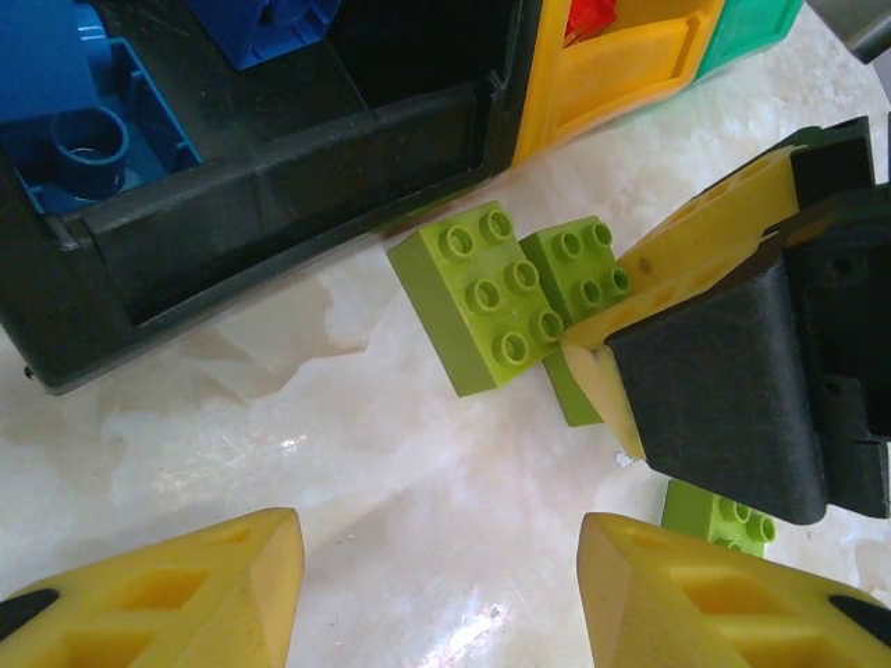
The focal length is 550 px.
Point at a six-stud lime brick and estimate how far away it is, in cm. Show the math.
Location: (468, 279)
Endpoints: (441, 222), (518, 373)
Apparent size = sqrt((518 - 441)^2 + (373 - 222)^2) = 169 px
Physical size: about 4.7 cm
Distance = focal length * physical size / apparent size = 550 * 4.7 / 169 = 15.3 cm
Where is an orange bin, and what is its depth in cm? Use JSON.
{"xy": [589, 82], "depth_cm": 16.4}
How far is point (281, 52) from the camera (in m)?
0.151
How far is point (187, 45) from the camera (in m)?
0.140
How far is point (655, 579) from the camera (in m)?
0.067
